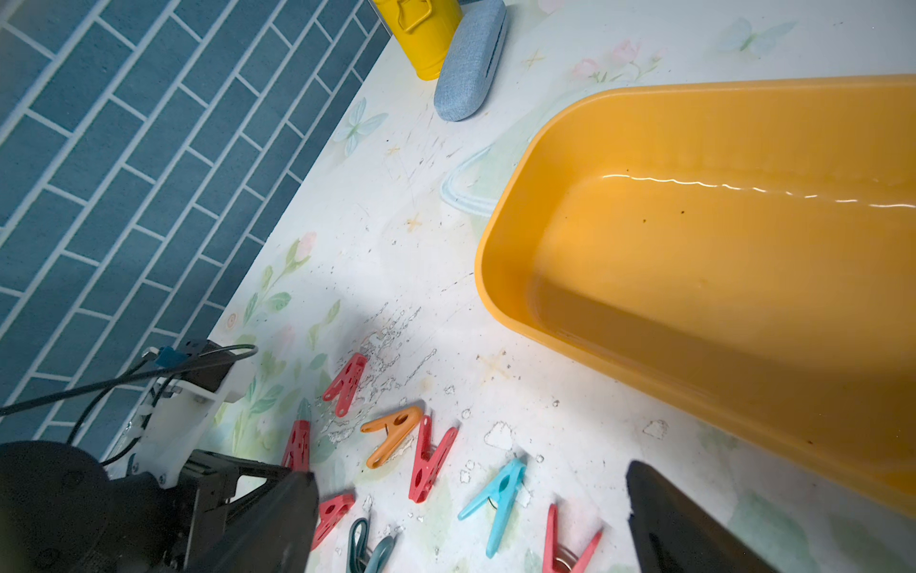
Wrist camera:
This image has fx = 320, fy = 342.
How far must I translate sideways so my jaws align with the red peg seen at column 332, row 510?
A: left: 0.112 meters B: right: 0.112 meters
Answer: A
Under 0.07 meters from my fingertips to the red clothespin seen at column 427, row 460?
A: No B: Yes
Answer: A
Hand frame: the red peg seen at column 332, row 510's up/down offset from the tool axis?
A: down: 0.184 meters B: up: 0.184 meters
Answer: A
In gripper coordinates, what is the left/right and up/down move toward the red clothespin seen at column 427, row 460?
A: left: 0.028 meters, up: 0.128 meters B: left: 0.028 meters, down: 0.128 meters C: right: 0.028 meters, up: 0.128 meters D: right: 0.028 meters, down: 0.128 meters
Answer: B
